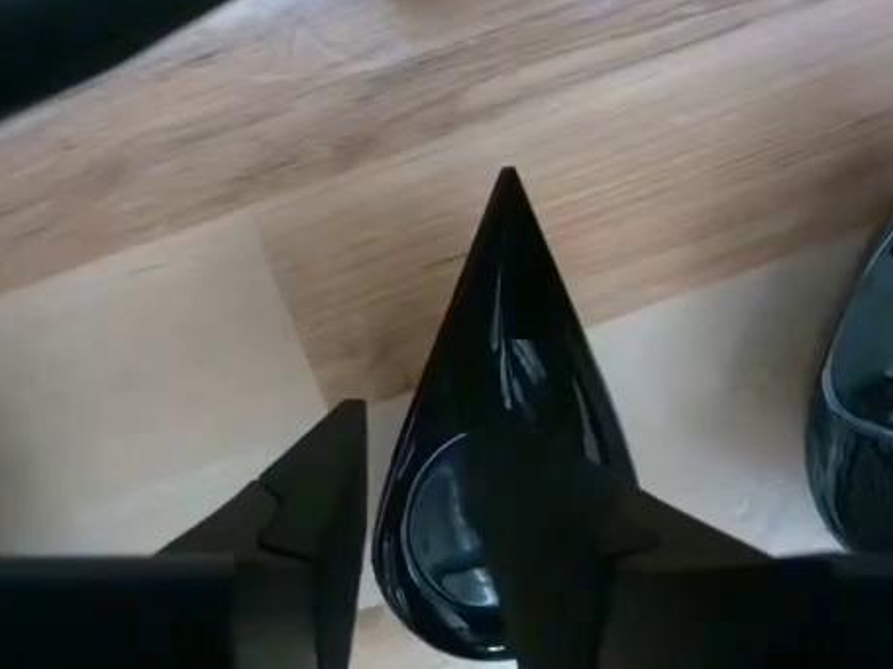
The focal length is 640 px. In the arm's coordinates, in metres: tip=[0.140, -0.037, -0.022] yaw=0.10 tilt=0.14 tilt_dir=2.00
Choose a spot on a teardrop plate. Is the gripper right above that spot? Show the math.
Teardrop plate: pixel (505, 405)
Spot straight below the gripper: (422, 432)
Gap right in the picture ≈ 0.014 m
Gap up in the picture ≈ 0.006 m
Picture right, in the arm's axes = (cos(yaw), sin(yaw)) = (cos(0.10), sin(0.10)) = (0.995, 0.100)
Picture up, in the arm's axes = (-sin(yaw), cos(yaw)) = (-0.100, 0.995)
Move = gap right · picture right + gap up · picture up = 0.014 · (0.995, 0.100) + 0.006 · (-0.100, 0.995) = (0.013, 0.007) m
Target = tip + move = (0.140, -0.037) + (0.013, 0.007) = (0.153, -0.030) m
Length of the move = √(0.013² + 0.007²) = 0.015 m
Lined up (within 0.02 m)? 0.015 < 0.02, so yes
